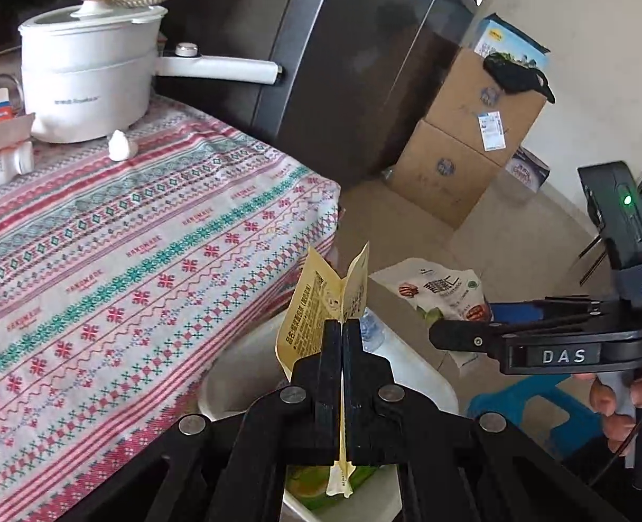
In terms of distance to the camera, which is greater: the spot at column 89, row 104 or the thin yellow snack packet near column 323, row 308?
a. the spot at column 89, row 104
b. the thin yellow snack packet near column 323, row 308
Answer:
a
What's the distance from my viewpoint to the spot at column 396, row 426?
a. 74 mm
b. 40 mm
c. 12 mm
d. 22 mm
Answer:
a
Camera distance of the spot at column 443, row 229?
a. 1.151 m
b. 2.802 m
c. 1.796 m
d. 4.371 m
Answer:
a
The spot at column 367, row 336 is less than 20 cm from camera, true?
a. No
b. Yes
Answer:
a
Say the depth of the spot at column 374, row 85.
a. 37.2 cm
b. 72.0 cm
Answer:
b
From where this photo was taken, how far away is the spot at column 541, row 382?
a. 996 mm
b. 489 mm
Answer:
b
